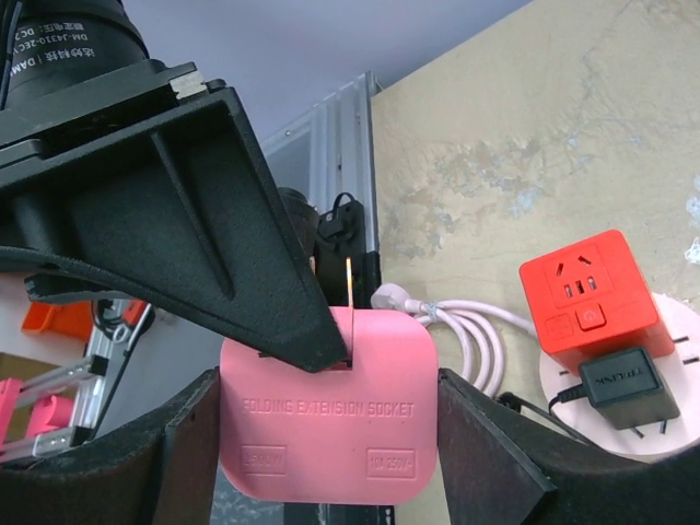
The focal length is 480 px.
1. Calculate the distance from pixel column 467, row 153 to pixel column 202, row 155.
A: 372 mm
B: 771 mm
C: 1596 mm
A: 372 mm
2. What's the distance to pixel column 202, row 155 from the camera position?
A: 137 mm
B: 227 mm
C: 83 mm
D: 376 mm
A: 137 mm
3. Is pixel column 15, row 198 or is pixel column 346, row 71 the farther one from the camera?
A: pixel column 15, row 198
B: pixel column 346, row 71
B: pixel column 346, row 71
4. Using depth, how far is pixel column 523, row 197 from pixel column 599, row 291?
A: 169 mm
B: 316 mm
A: 169 mm
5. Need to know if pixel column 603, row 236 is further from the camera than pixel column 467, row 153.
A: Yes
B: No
B: No
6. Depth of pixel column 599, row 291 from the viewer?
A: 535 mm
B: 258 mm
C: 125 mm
B: 258 mm
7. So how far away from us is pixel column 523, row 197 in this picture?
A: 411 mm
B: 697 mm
A: 411 mm
